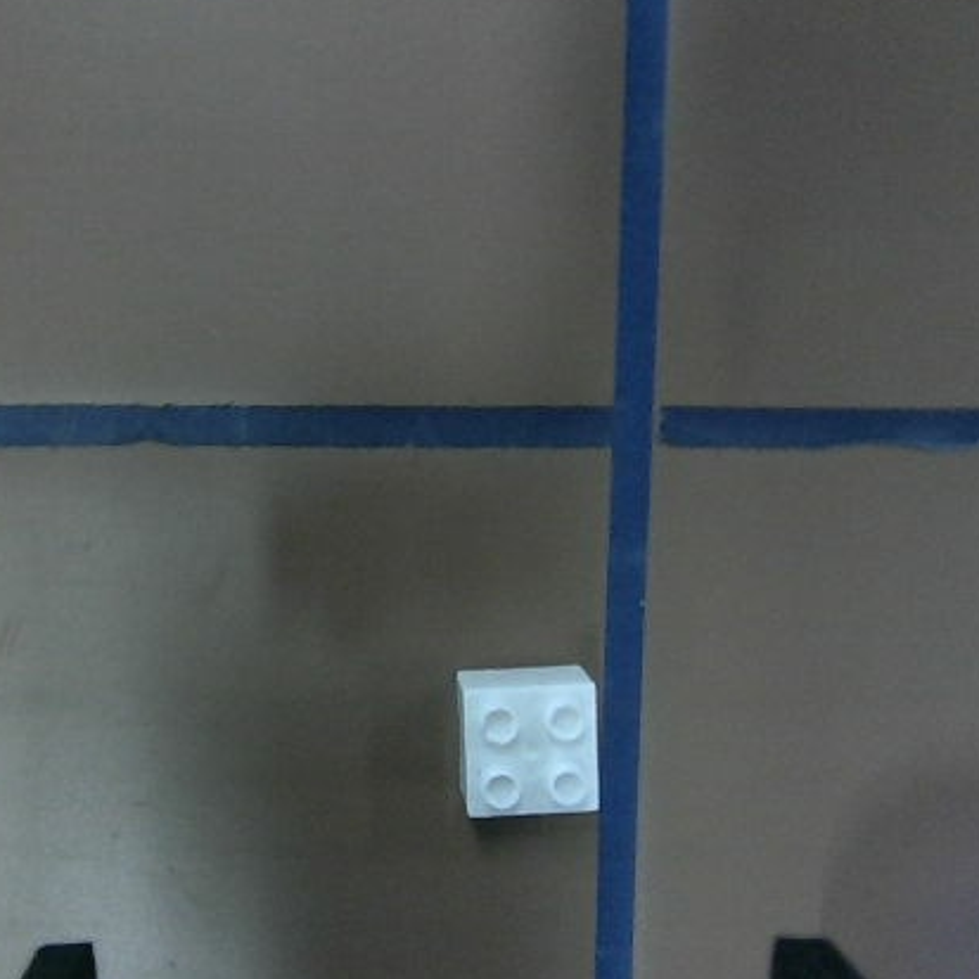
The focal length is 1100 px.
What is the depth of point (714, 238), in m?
0.250
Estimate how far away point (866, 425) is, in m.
0.254
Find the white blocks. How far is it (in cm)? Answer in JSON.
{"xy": [527, 743], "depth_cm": 24.4}
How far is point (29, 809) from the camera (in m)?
0.261
